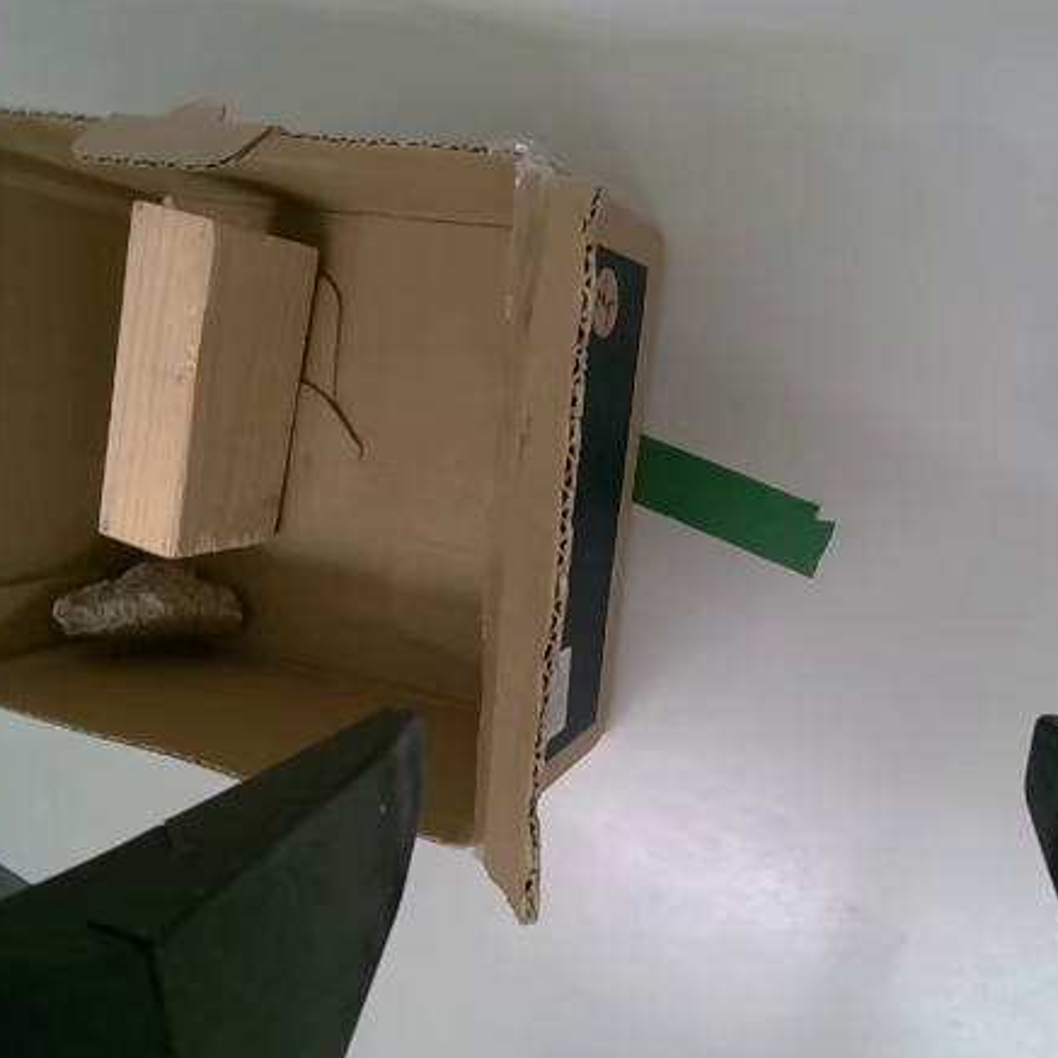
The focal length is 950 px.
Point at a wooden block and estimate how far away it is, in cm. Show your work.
Location: (219, 296)
Edge pixels: (189, 553), (226, 226)
Span in the image = √((226 − 189)² + (553 − 226)²) = 329 px
Actual span ≈ 11.9 cm
Depth = focal length × actual span / span in the image = 950 × 11.9 / 329 = 34.4 cm
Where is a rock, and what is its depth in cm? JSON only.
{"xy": [158, 599], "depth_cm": 37.7}
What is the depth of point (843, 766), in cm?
35.5
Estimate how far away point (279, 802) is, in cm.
7.9
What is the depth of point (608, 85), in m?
0.34
